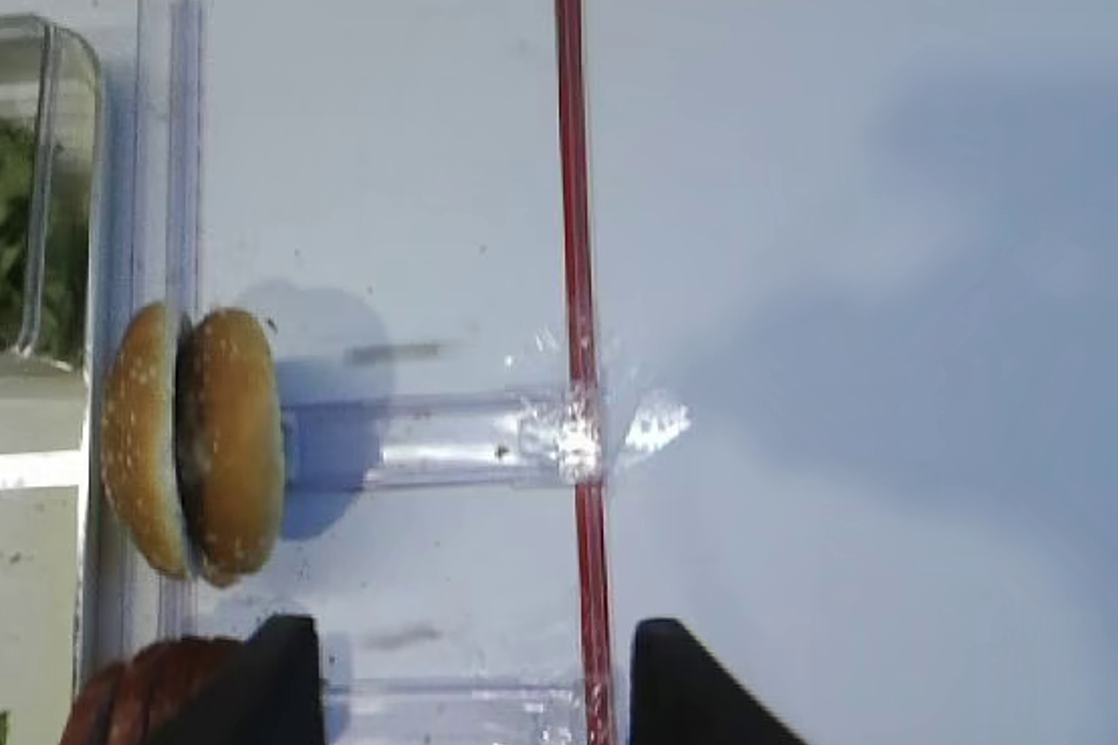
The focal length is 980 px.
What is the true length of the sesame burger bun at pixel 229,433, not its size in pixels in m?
Approx. 0.092m.

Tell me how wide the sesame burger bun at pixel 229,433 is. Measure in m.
Approx. 0.034m.

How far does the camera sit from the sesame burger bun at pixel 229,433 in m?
Approx. 0.316m.

